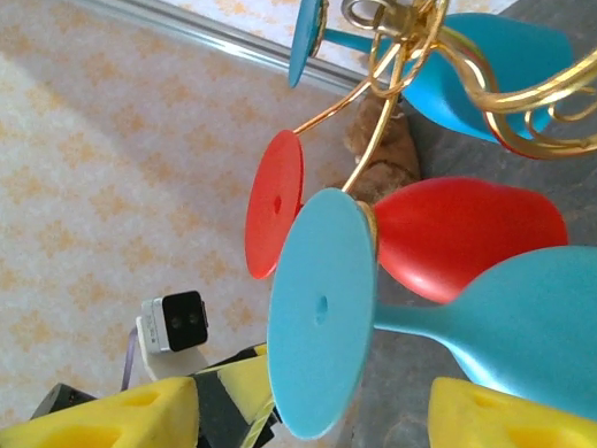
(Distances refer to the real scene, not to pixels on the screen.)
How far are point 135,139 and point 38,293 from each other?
284mm

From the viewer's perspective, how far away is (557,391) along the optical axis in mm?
149

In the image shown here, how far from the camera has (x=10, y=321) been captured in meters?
0.67

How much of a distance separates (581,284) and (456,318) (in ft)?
0.16

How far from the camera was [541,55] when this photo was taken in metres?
0.28

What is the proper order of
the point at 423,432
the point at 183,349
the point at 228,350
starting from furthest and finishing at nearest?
the point at 228,350
the point at 423,432
the point at 183,349

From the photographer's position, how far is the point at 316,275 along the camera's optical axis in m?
0.15

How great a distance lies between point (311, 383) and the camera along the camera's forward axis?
132 mm

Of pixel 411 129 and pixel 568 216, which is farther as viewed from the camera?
pixel 411 129

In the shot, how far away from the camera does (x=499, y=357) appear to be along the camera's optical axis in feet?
0.51

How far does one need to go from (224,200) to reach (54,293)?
304mm

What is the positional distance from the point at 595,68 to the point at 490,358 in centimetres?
11.2

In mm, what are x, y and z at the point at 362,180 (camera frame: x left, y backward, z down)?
(-92, -642, -61)

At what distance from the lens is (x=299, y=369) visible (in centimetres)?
14.1

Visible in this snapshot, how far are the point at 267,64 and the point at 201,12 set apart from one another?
14.4cm

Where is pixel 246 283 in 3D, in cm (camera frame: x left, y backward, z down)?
(9.1, -79.7, 10.5)

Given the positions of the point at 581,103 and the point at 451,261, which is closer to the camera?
the point at 451,261

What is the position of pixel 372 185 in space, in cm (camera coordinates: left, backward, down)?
(-10.5, -64.0, -5.5)

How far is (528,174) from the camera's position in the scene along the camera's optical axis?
51.6 centimetres

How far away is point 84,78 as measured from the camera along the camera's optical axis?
73.9cm

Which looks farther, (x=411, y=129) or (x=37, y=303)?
(x=411, y=129)

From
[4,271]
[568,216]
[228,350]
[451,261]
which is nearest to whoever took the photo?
[451,261]

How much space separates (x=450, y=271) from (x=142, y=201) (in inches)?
24.33
